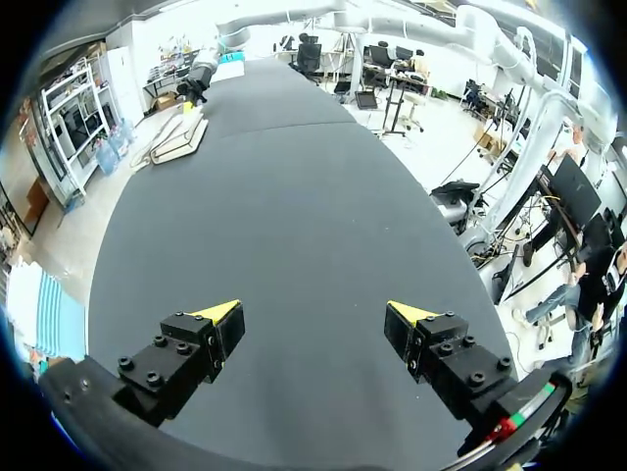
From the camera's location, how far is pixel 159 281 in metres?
0.241

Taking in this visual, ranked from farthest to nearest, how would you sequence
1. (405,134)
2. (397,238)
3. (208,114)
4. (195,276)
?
(405,134) > (208,114) > (397,238) > (195,276)

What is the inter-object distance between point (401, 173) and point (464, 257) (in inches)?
8.72

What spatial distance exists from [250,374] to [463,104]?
7.264 metres

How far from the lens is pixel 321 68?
3.868 m

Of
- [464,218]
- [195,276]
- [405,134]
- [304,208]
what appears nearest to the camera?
[195,276]

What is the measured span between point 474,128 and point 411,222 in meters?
5.045

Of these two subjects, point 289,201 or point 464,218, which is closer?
point 289,201

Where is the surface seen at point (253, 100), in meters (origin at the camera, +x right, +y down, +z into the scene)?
(-0.237, -0.523, 0.674)

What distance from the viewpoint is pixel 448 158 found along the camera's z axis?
2.028 meters

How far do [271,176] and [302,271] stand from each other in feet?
0.670

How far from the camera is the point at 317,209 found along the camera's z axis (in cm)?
33.3

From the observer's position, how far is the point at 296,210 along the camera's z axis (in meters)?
0.329

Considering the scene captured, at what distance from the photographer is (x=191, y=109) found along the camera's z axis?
47.3 centimetres

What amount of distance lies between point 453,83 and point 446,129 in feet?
10.600

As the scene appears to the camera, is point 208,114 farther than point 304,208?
Yes

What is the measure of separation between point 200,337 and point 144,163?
0.627 metres

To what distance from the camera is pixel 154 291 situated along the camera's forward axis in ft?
0.755

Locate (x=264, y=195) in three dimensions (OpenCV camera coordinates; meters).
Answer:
(-0.085, -0.065, 0.347)

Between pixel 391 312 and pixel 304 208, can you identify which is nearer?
pixel 391 312

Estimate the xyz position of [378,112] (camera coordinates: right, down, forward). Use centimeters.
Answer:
(66.2, -122.4, 177.5)

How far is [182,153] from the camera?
16.96 inches

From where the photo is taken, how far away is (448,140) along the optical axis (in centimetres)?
236.9
